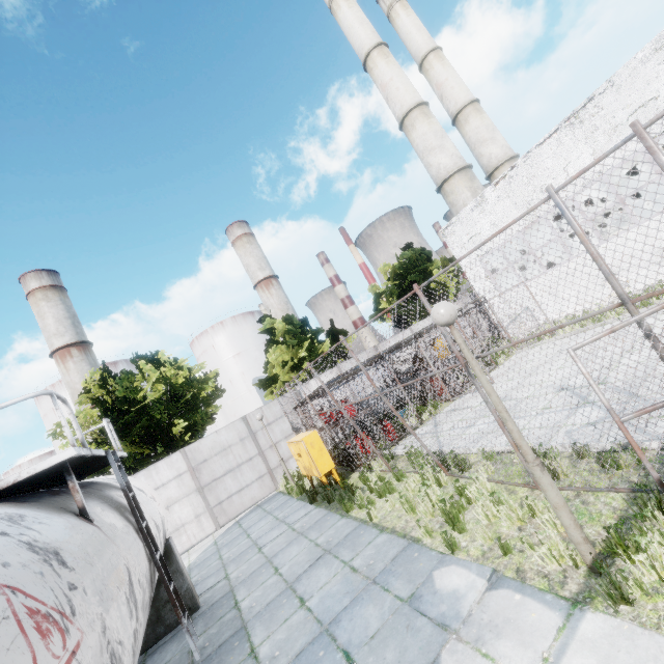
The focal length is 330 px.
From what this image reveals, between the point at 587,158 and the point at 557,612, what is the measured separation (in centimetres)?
1637

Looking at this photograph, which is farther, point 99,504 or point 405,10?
point 405,10

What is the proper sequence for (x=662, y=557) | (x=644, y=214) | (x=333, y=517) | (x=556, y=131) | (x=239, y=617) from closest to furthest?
(x=662, y=557), (x=239, y=617), (x=333, y=517), (x=556, y=131), (x=644, y=214)

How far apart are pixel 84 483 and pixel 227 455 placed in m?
9.31

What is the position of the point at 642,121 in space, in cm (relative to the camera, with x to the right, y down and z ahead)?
(1122, -759, 1199)

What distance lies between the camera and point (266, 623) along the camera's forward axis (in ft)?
19.8

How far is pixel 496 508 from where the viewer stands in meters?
5.39

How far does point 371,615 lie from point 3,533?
4661mm

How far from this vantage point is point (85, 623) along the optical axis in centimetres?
237

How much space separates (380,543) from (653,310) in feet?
19.5

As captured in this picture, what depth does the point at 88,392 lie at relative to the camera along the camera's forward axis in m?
17.8

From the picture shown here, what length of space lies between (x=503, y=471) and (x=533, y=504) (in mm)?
1719

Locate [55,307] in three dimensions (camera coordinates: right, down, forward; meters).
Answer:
(-44.92, -3.96, 53.94)

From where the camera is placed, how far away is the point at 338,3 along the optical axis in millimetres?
27359

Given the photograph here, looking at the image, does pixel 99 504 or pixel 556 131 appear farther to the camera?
pixel 556 131

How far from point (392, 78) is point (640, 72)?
19.1 metres

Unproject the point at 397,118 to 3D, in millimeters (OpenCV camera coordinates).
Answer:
(5321, -17219, 26812)

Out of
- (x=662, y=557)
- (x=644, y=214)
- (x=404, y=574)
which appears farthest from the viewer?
(x=644, y=214)

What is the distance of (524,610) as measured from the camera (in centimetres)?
373

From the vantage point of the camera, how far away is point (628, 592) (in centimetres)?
317

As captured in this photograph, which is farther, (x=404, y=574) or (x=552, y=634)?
(x=404, y=574)

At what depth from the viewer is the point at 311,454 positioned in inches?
418

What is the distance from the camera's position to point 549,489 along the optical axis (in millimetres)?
3799
